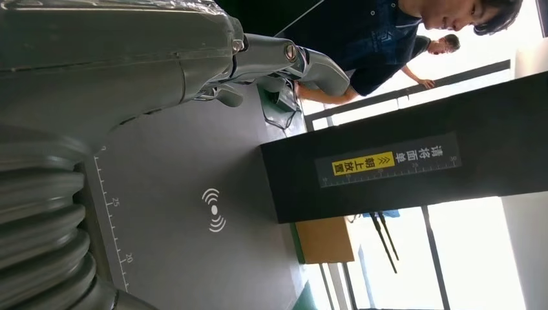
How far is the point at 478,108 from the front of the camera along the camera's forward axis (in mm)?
370

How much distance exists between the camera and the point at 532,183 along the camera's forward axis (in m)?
0.355

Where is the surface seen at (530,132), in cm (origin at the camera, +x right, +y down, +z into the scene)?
(32.6, -3.2, 35.1)

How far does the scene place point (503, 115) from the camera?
0.360 metres

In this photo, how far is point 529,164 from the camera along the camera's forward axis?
0.355m

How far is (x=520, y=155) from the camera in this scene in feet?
1.173

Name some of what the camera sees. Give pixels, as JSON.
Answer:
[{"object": "plate", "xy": [181, 214]}]

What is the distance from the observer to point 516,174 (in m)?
0.362

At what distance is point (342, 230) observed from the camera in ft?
2.061

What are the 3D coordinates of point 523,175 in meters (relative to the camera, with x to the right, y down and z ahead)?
(0.324, 0.024, 0.359)

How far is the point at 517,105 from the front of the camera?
35.3 centimetres
